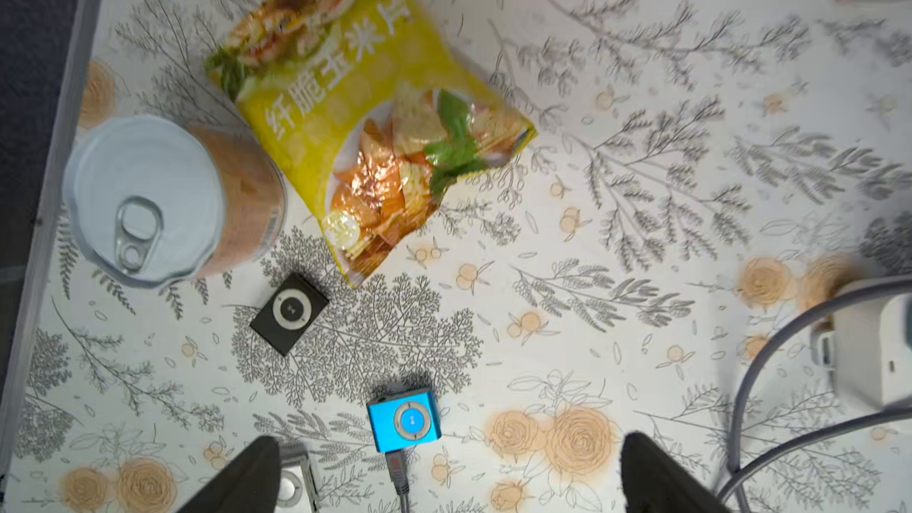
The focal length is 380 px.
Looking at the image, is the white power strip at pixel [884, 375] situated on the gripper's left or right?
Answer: right
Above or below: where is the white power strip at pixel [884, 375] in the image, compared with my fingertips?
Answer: above
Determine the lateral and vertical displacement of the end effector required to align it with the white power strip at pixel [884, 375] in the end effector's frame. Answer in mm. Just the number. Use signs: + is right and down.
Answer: 232, 64
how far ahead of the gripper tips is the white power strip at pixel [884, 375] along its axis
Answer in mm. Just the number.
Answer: 85
